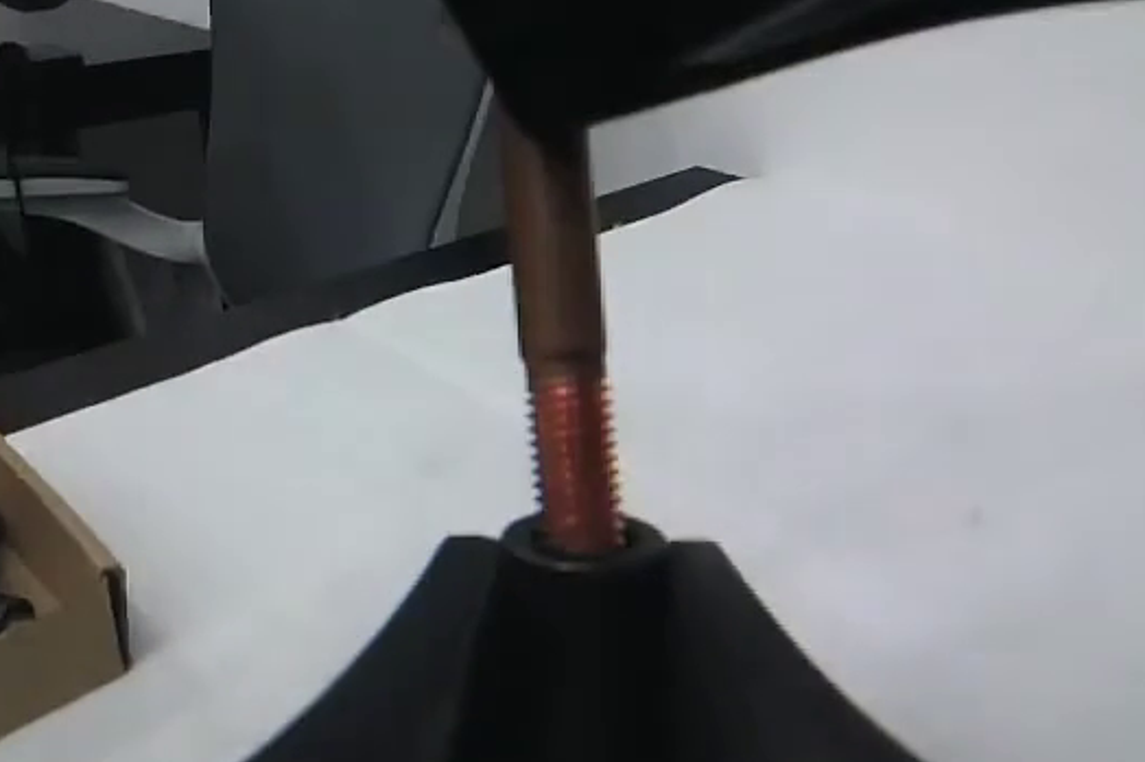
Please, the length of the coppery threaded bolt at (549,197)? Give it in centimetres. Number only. 4.0
